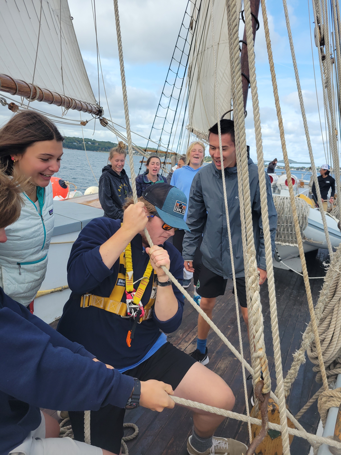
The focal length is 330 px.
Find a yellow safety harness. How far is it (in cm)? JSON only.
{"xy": [130, 294], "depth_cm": 121.7}
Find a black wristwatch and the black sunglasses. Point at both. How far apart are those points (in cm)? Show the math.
Black wristwatch: at (134, 396), depth ~ 89.6 cm
Black sunglasses: at (164, 224), depth ~ 126.7 cm
Offset in the image plane ~ 47.8 cm
Depth offset = 126.7 - 89.6 = 37.1 cm
Straight-line distance = sqrt(offset in the image plane**2 + depth offset**2) = sqrt(47.8**2 + 37.1**2) = 60.5 cm
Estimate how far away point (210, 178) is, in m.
1.842
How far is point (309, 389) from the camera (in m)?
1.866
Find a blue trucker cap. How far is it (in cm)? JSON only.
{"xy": [167, 204], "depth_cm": 126.1}
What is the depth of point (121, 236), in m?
1.111
